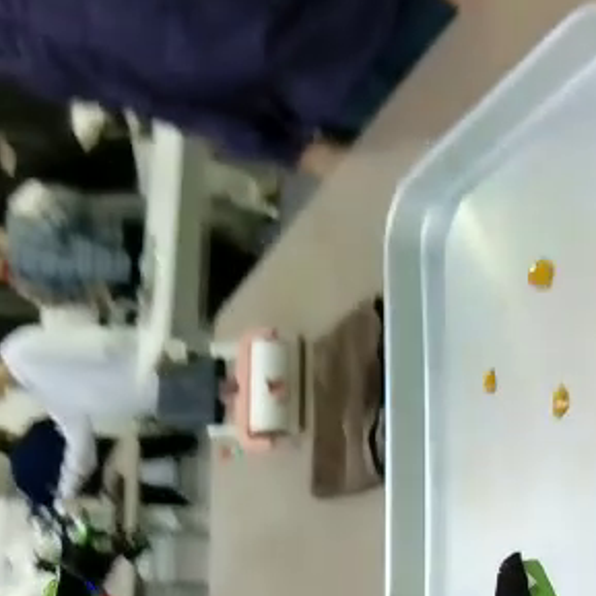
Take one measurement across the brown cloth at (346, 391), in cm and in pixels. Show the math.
Physical span ~ 16.6 cm
Opposite edges: (346, 314), (346, 493)
Span in pixels = 493 - 314 = 179 px
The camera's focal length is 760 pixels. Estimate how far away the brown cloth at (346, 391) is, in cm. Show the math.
Distance = focal length * physical span / span in pixels = 760 * 16.6 / 179 = 70.5 cm
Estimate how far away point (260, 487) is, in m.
0.96
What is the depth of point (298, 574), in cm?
80.3
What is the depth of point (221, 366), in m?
0.88
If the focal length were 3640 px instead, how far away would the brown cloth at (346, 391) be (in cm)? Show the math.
Distance = focal length * physical span / span in pixels = 3640 * 16.6 / 179 = 337.6 cm
